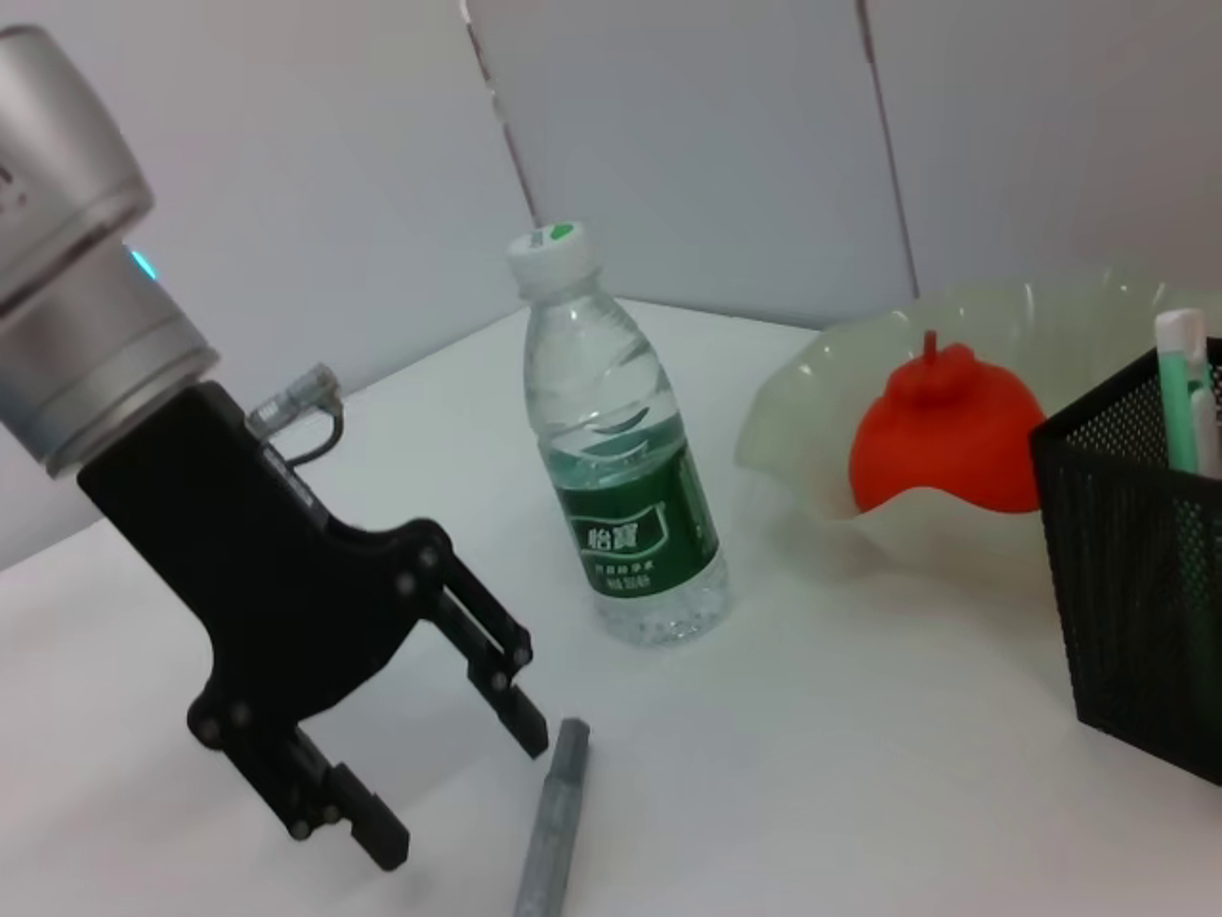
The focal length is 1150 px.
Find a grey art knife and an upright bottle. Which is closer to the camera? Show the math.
Grey art knife: pixel (552, 824), depth ≈ 40.3 cm
Upright bottle: pixel (615, 470), depth ≈ 45.2 cm
Comparison: 40.3 < 45.2
Closer: grey art knife
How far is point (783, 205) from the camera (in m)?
0.73
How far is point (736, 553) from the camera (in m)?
0.54
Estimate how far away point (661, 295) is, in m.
0.89
